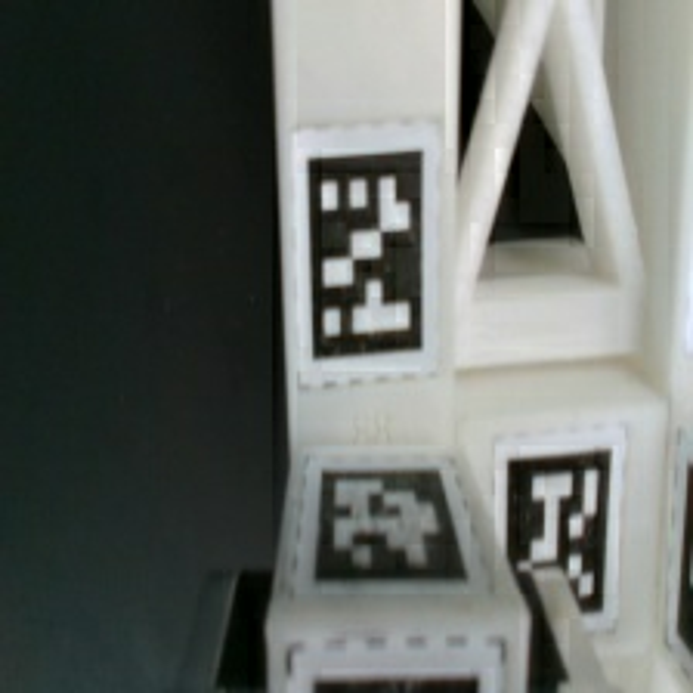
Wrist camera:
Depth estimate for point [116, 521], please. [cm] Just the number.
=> 19.8
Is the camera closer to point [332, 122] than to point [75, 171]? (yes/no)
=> Yes.
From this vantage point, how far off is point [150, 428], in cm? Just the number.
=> 19.2
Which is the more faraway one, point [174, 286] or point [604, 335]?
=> point [174, 286]
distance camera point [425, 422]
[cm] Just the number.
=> 9.6
